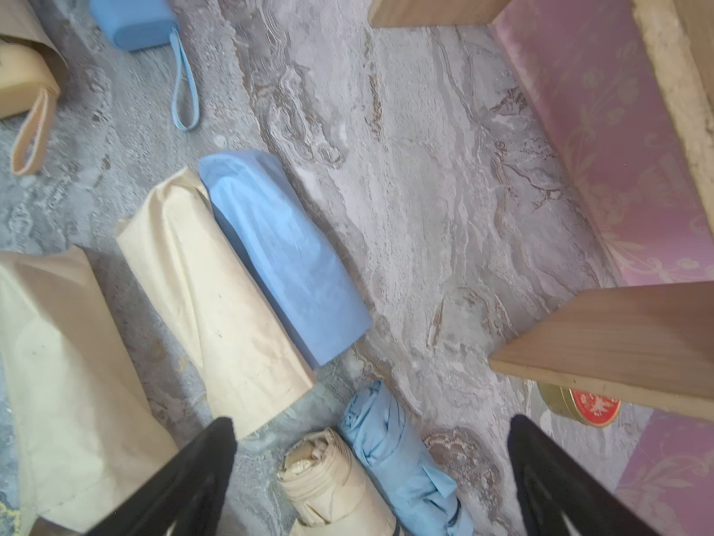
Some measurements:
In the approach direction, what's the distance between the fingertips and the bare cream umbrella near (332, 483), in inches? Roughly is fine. 2 inches
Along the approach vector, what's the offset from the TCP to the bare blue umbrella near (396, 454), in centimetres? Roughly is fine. 9 centimetres
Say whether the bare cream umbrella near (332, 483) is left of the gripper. yep
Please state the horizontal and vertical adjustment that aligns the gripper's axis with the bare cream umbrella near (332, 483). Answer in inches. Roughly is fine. left by 1 inch, then down by 5 inches
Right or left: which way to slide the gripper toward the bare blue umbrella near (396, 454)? right
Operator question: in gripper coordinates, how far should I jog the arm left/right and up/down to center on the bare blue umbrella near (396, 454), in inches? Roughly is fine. right by 1 inch, down by 6 inches
